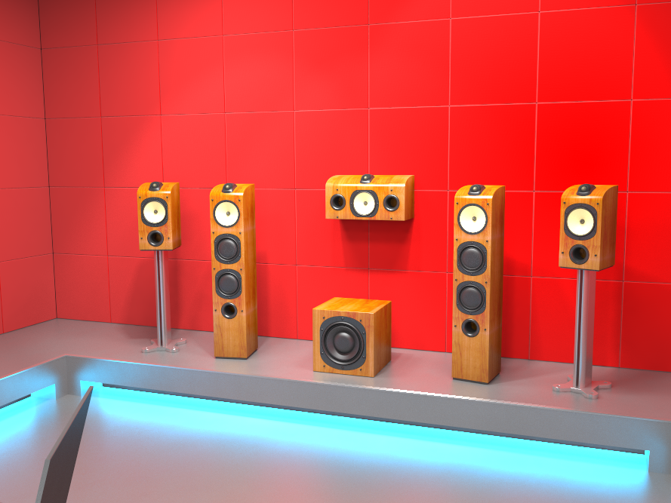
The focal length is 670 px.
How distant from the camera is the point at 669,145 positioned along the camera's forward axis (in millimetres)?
3551

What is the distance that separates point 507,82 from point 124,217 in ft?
9.20

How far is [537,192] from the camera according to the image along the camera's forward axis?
3816 mm

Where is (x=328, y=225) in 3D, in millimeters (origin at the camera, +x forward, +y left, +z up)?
(4297, 43, 170)

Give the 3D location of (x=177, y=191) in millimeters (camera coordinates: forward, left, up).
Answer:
(4259, 996, 382)

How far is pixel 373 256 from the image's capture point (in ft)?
13.8

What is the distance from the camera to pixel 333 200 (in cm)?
402

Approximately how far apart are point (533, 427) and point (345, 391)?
3.16 feet

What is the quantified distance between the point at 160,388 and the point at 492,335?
76.1 inches

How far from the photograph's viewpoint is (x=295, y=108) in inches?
168

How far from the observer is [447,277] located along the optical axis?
406 cm

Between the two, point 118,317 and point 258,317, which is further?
point 118,317

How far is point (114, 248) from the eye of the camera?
16.1 ft

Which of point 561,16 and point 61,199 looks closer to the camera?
point 561,16

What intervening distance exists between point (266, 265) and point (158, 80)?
147 cm

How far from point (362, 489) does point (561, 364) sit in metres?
1.56

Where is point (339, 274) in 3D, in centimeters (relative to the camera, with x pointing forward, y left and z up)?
(431, -2, -15)

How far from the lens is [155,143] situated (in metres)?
4.67

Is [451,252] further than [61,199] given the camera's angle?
No

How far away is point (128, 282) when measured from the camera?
193 inches

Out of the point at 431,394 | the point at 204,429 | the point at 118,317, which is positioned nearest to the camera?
the point at 431,394

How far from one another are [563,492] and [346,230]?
6.70 feet

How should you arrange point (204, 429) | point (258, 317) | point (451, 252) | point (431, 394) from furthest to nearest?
point (258, 317)
point (451, 252)
point (204, 429)
point (431, 394)
